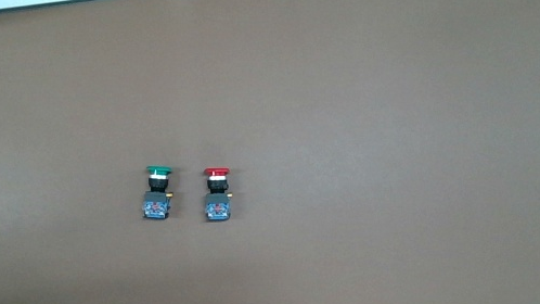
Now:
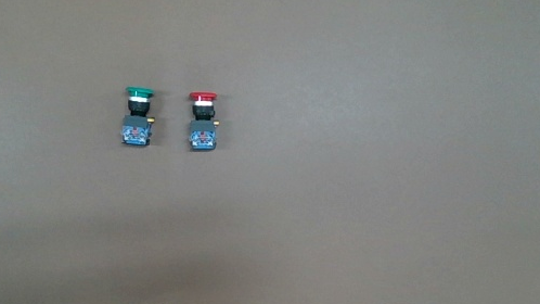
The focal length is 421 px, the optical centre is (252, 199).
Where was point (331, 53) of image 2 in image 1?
[332, 127]
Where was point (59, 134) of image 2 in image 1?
[85, 210]
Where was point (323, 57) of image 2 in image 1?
[326, 130]
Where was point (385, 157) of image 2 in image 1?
[390, 220]
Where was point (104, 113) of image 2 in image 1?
[127, 190]
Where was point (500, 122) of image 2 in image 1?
[497, 181]
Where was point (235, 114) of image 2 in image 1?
[247, 186]
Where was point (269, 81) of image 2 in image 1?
[277, 155]
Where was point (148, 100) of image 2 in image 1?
[166, 177]
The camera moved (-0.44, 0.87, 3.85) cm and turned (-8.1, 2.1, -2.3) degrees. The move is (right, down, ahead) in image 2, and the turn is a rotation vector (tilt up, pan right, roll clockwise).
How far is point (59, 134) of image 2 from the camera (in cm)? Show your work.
In image 1: (85, 210)
Lens distortion: small
Corrected for the turn = (85, 210) rotated by (8.1, -2.1, 2.3) degrees = (66, 143)
Disparity in y = 143 - 134 = 9 px, too small to triangulate
Depth by eye ≈ 60.1 cm
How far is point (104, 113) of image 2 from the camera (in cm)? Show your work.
In image 1: (127, 190)
Lens distortion: small
Corrected for the turn = (127, 190) rotated by (8.1, -2.1, 2.3) degrees = (110, 124)
Disparity in y = 124 - 113 = 11 px
Pixels from centre = 124 - 199 = -75 px
Depth = (focal length * move down - pixels from centre * move ahead) / disparity = (421 * 0.87 - (-75) * 3.85) / 11 = (366.27 - (-288.75)) / 11 = 655.02 / 11 = 59.5 cm
